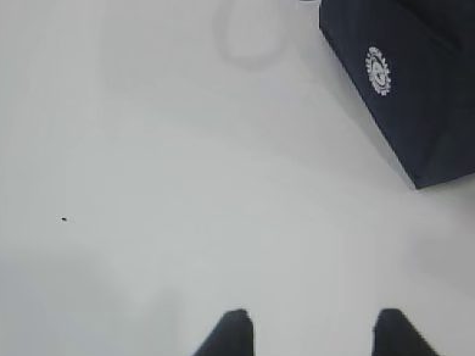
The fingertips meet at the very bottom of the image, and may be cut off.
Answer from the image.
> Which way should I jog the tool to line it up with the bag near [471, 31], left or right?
right
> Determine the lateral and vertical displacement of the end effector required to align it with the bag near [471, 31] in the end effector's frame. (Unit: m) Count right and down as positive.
(0.092, -0.037)
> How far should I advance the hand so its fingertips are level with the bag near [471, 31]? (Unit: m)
0.246
